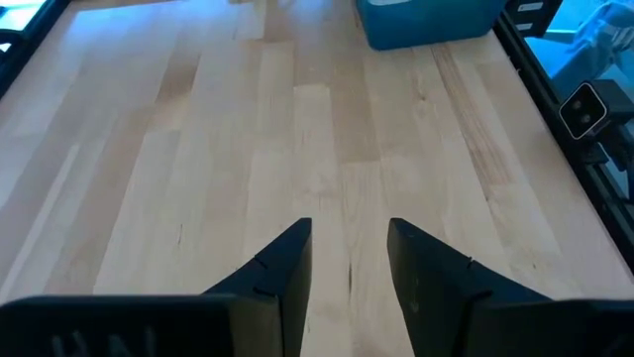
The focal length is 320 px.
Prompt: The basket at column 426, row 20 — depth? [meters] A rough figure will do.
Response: about 0.41 meters

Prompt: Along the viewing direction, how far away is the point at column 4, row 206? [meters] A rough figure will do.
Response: about 0.36 meters

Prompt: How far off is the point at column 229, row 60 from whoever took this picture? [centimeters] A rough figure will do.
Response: about 47 centimeters

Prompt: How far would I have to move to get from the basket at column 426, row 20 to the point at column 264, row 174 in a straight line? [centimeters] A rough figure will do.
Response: about 29 centimeters

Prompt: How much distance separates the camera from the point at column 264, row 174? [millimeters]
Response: about 350 millimeters

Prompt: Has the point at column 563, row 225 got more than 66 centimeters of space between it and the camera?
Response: no

